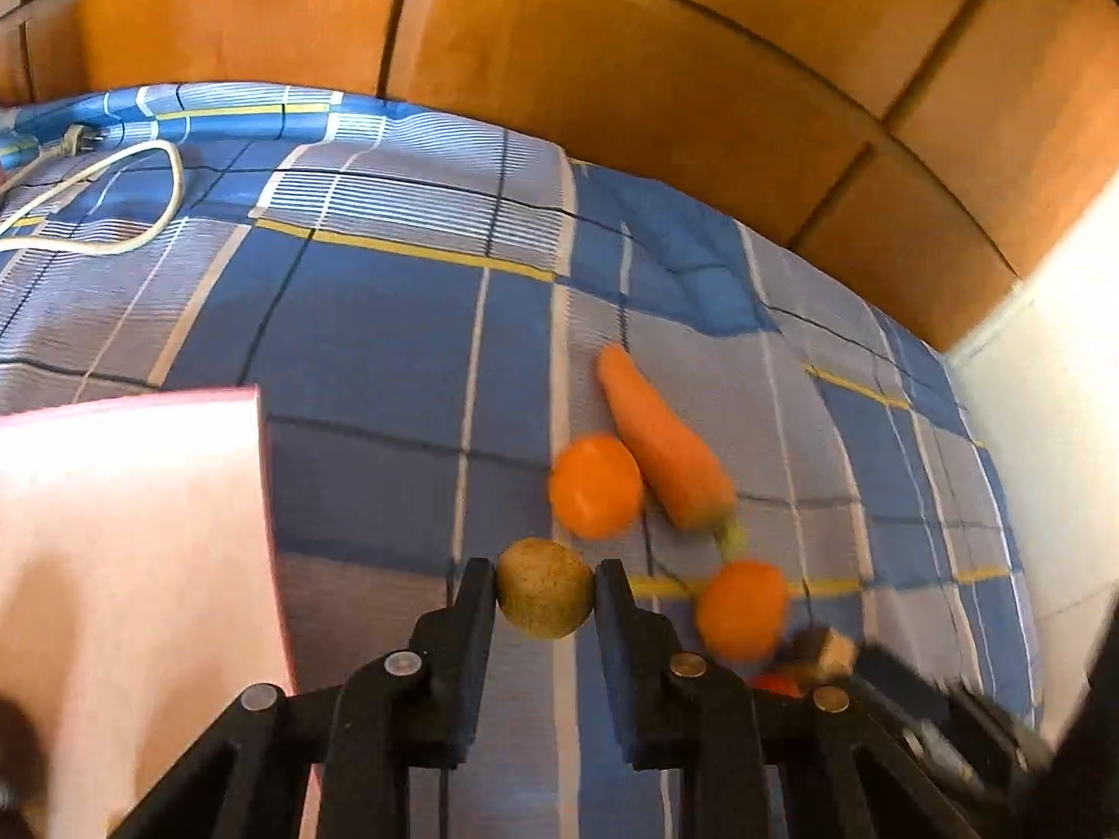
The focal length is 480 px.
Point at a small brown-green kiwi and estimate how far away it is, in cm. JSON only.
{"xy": [547, 590], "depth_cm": 11.2}
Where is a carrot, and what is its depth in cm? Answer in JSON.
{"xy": [663, 442], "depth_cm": 19.2}
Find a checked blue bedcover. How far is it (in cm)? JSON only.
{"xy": [391, 341], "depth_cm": 19.5}
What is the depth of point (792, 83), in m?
0.25
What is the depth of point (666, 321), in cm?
25.9
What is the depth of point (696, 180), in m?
0.34
